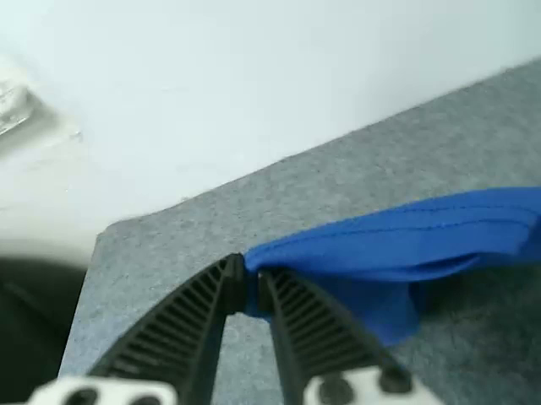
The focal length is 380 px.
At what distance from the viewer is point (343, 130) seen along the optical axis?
57.0cm

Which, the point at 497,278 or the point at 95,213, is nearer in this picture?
the point at 497,278

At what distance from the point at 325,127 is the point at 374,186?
0.409 ft

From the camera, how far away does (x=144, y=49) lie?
1.486 feet

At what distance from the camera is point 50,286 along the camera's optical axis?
82.0 centimetres

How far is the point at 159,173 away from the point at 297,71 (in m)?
0.269

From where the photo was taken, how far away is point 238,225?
0.559 meters

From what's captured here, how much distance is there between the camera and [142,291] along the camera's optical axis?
563 millimetres

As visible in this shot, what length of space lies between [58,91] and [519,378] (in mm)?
577

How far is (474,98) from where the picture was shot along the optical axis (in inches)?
20.19

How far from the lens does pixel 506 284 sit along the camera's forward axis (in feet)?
1.170

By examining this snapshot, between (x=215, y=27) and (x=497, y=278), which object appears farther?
(x=215, y=27)

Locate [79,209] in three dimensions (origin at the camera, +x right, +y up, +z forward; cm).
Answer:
(-32.4, -1.0, 65.3)

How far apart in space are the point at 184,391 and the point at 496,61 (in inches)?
22.56

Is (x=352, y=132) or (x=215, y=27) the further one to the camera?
(x=352, y=132)

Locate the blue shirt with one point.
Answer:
(407,249)

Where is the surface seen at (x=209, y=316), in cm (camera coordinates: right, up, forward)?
(-1.6, -3.0, 9.9)

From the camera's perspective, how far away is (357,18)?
0.446 m
